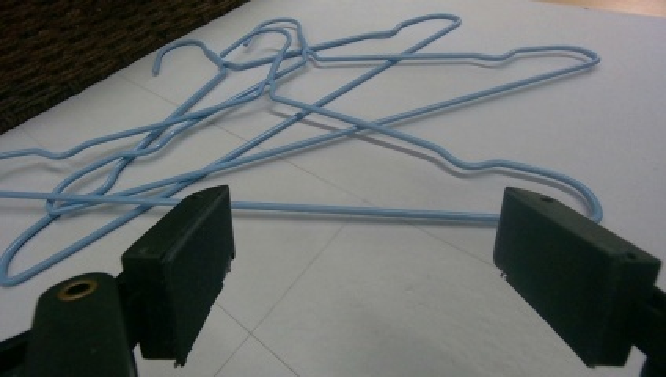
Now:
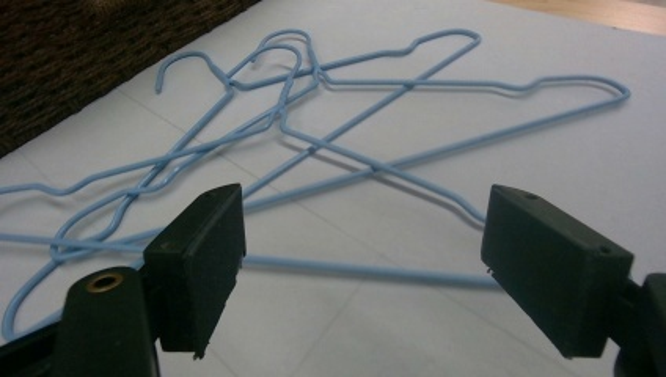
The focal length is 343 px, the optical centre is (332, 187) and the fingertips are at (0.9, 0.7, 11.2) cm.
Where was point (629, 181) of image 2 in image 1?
[600, 131]
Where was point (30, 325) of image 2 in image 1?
[24, 270]
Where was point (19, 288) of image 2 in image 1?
[14, 239]
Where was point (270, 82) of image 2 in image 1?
[263, 62]
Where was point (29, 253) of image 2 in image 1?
[24, 212]
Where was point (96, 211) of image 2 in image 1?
[91, 172]
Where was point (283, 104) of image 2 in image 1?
[272, 77]
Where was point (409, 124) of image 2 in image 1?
[392, 91]
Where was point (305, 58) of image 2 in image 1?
[295, 42]
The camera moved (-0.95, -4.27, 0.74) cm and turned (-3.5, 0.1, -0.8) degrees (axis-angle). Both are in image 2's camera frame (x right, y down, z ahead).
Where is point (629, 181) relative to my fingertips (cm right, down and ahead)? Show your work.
Match in image 1: (600, 131)
Lens distortion: small
With the camera's turn undone = (600, 131) rotated by (3.5, -0.1, 0.8) degrees = (603, 113)
Disparity in y = 113 - 181 = -68 px
Pixels from centre = 113 - 187 = -74 px
Depth = (focal length · move down - pixels from centre · move ahead) / disparity = (343 · (-4.27) - (-74) · 0.74) / (-68) = (-1464.61 - (-54.76)) / (-68) = -1409.85 / (-68) = 20.7 cm
Right of the camera ≈ 18.1 cm
Down from the camera ≈ -0.4 cm
From the fingertips = (right, down, depth) - fingertips = (18.1, -0.4, 20.7) - (0.9, 0.7, 11.2) = (17.2, -1.1, 9.5) cm
Would the fingertips close on that exact spot? no
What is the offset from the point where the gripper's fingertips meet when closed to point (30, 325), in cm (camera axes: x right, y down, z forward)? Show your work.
Match in image 1: (24, 270)
Lens distortion: small
With the camera's turn undone = (24, 270) rotated by (3.5, -0.1, 0.8) degrees = (26, 244)
Disparity in y = 244 - 325 = -81 px
Pixels from centre = 244 - 187 = 57 px
Depth = (focal length · move down - pixels from centre · move ahead) / disparity = (343 · (-4.27) - 57 · 0.74) / (-81) = (-1464.61 - 42.18) / (-81) = -1506.79 / (-81) = 18.6 cm
Right of the camera = (x - centre x) · depth / focal length = (30 - 332) · 18.6 / 343 = -16.4 cm
Down from the camera = (y - centre y) · depth / focal length = (325 - 187) · 18.6 / 343 = 7.5 cm
From the fingertips = (right, down, depth) - fingertips = (-16.4, 7.5, 18.6) - (0.9, 0.7, 11.2) = (-17.3, 6.8, 7.4) cm
Would the fingertips close on that exact spot? no
